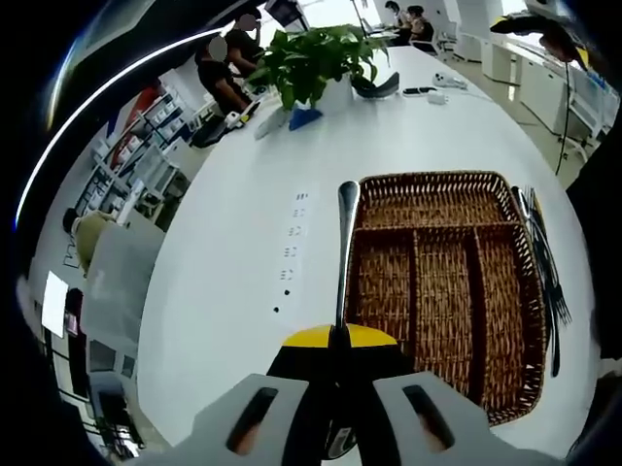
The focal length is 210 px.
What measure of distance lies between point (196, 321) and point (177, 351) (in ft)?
0.372

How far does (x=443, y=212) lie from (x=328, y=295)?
0.728ft

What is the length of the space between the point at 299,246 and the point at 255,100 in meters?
1.039

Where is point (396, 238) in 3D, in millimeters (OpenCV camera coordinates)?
(92, -1, 273)

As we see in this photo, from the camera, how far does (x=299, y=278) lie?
32.2cm

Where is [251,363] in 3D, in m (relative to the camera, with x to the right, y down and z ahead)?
(-0.127, 0.202, 0.271)

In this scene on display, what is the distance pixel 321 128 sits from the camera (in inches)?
21.29

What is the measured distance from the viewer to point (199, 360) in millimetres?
298

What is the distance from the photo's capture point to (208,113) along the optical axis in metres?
3.133

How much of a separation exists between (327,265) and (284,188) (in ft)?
0.737

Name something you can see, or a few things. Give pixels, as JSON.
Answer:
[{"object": "slim metal utensil", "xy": [345, 248]}]

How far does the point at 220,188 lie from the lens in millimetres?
570

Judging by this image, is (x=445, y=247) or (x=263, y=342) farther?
(x=263, y=342)

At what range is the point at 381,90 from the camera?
19.95 inches

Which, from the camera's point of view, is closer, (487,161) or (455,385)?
(455,385)

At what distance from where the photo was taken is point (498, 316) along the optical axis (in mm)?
186

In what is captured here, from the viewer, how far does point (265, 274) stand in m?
0.347

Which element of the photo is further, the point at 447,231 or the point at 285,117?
the point at 285,117
